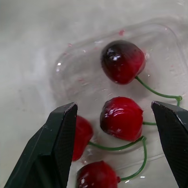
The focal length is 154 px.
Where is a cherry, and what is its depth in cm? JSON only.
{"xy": [121, 118], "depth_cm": 9.6}
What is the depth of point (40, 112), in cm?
12.9
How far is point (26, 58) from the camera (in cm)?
13.5
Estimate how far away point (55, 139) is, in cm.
6.4
